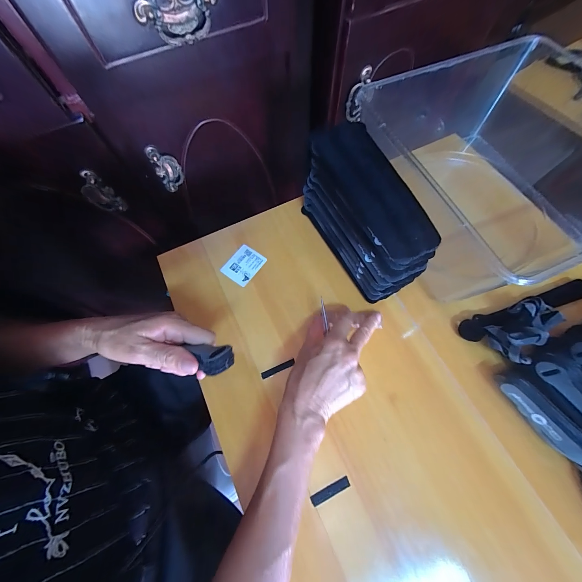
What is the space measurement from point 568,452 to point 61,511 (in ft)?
1.634

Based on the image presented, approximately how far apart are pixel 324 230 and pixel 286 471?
32.3 centimetres

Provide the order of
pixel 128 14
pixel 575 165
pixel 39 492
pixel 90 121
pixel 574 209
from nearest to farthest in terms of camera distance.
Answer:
pixel 39 492 < pixel 128 14 < pixel 90 121 < pixel 575 165 < pixel 574 209

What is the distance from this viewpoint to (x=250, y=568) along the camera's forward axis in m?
0.217

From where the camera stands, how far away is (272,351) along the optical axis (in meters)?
0.349

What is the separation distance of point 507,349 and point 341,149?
0.319 m

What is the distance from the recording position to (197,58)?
32.7 cm

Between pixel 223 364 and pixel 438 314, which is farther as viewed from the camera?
pixel 438 314

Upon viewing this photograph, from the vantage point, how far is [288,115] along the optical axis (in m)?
0.476

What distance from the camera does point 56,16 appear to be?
25.3 centimetres

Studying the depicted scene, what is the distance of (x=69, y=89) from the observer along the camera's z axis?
310 mm

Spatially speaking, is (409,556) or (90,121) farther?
(90,121)

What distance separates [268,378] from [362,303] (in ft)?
0.549

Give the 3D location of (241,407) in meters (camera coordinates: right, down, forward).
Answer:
(-0.063, 0.150, 0.327)

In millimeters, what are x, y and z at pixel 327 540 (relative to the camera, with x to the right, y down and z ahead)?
(39, 270, 276)

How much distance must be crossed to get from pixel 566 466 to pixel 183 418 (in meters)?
0.535

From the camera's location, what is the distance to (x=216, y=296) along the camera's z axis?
384mm

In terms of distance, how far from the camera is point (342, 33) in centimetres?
36.3

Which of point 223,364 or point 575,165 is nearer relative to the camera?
point 223,364

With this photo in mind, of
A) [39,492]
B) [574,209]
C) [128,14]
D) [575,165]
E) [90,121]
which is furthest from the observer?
[574,209]

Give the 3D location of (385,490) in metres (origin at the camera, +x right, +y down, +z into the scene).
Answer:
(0.108, 0.228, 0.293)

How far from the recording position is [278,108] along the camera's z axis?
45.5cm

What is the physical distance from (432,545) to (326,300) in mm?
294
